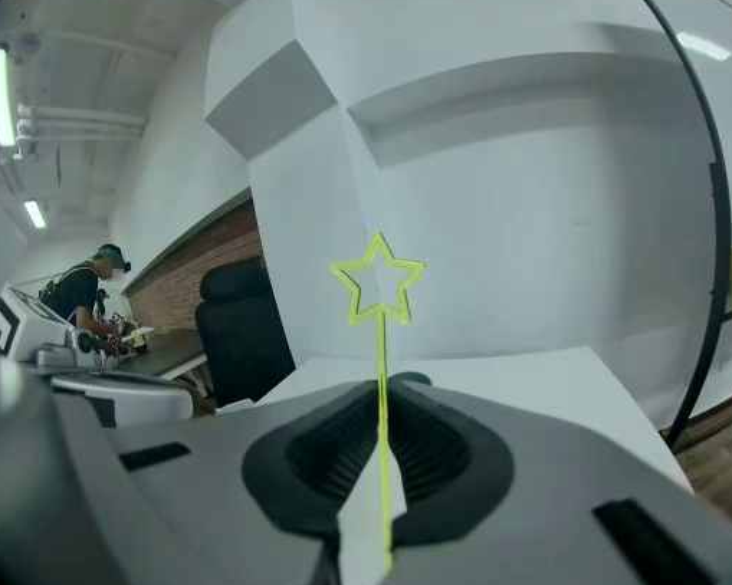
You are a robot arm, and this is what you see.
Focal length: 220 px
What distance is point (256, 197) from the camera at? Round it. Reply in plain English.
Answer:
Point (256, 197) has a depth from the camera of 0.66 meters.
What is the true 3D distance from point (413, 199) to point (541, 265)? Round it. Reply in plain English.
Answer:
Point (413, 199) and point (541, 265) are 0.43 meters apart.
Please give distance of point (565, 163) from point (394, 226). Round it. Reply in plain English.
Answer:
In the real scene, point (565, 163) and point (394, 226) are separated by 0.55 meters, point to point.
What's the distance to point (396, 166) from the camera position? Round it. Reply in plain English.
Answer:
Measured from the camera, point (396, 166) is 0.61 meters away.
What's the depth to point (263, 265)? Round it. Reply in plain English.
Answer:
The depth of point (263, 265) is 0.89 meters.
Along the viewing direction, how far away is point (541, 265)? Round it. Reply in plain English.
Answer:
The range from the camera to point (541, 265) is 0.50 meters.
